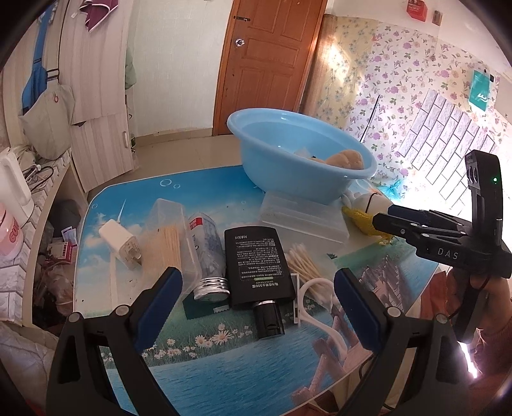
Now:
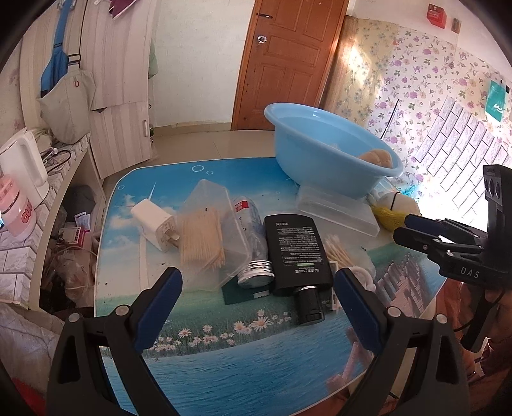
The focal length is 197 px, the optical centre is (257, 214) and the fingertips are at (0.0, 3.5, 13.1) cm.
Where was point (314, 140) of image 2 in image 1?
[273, 147]
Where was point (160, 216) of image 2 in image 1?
[123, 236]
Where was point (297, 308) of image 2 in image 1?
[256, 323]
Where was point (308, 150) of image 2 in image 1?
[268, 158]
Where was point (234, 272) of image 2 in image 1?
[188, 289]
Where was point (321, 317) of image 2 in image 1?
[280, 332]
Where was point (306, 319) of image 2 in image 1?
[265, 334]
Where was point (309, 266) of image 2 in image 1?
[267, 280]
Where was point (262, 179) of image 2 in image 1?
[229, 189]
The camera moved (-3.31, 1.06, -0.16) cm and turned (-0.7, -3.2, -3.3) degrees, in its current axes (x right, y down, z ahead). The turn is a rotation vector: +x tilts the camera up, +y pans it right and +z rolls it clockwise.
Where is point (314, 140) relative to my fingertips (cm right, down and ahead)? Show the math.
Same point in image 1: (273, 147)
Lens distortion: too large to triangulate
Depth by eye ≈ 21.2 cm
Right of the camera ≈ 6.6 cm
Down from the camera ≈ -8.6 cm
Offset = (right, down, depth) − fingertips = (6.6, -8.6, 21.2) − (0.0, 3.5, 13.1) = (6.6, -12.1, 8.1) cm
Between the fingers? no
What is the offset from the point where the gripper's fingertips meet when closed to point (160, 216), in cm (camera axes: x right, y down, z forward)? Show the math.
Same point in image 1: (123, 236)
Lens distortion: too large to triangulate
Depth by eye ≈ 17.0 cm
Right of the camera ≈ -9.2 cm
Down from the camera ≈ 0.2 cm
Offset = (right, down, depth) − fingertips = (-9.2, 0.2, 17.0) − (0.0, 3.5, 13.1) = (-9.2, -3.3, 3.9) cm
Between the fingers? no
